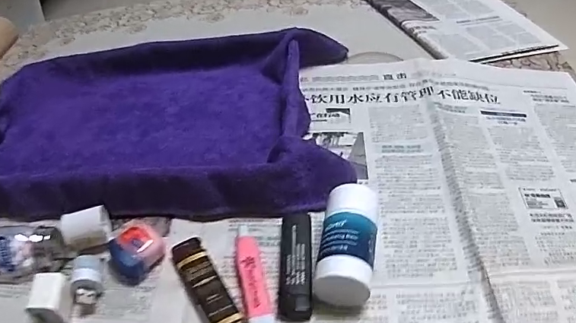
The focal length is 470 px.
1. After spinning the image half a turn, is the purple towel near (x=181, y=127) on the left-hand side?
No
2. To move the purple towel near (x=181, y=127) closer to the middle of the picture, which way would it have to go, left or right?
Right
